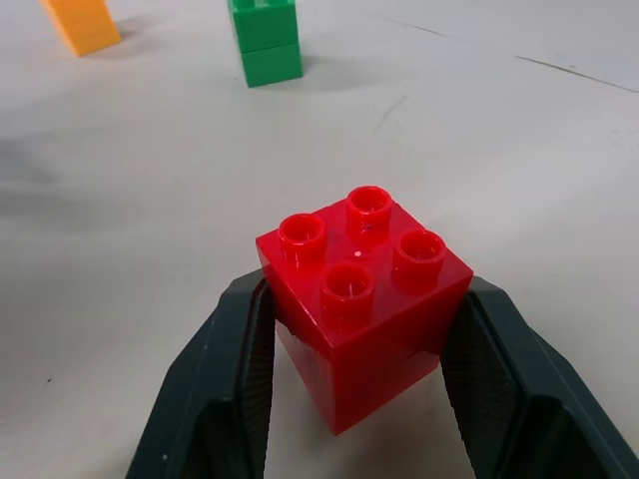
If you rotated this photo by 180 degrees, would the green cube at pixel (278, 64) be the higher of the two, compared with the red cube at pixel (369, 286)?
no
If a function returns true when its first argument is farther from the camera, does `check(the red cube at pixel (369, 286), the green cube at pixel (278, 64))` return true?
no
